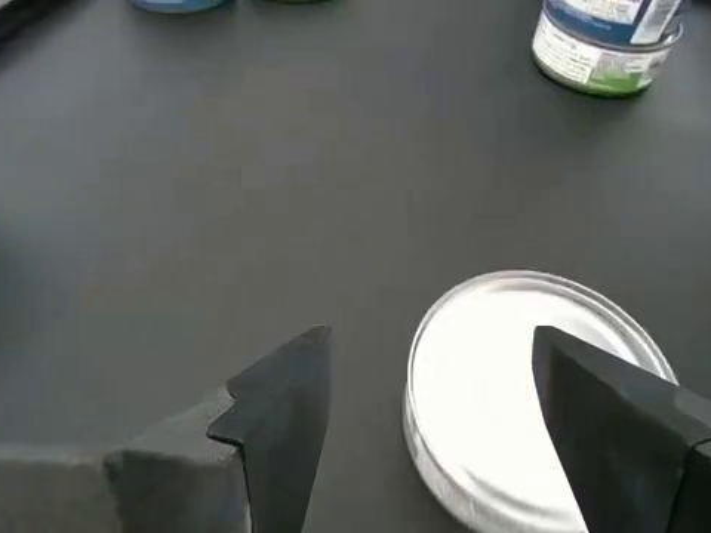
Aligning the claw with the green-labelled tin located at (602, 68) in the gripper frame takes 11.9 centimeters right and 7.2 centimeters up.
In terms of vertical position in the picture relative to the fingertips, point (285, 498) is further down.
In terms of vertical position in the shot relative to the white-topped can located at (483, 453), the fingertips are further up.
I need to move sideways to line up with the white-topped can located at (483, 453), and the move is 1.6 centimeters right.
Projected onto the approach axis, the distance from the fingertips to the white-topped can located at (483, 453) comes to 0.9 centimeters.
